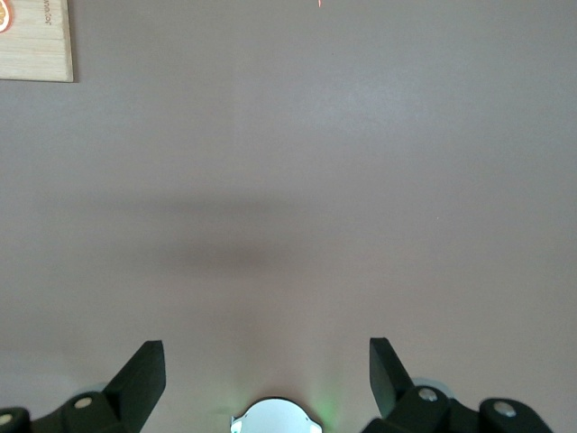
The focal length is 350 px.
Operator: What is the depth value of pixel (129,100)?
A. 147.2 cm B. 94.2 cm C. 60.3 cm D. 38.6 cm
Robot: C
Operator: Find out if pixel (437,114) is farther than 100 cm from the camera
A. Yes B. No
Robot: B
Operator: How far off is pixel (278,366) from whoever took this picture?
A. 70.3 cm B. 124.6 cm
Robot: A
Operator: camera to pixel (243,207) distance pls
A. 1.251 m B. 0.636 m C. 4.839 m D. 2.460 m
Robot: B
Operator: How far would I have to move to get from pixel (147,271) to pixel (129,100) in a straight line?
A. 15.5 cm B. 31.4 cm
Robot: B
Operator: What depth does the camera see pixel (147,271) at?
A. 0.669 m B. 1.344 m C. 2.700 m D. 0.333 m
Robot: A
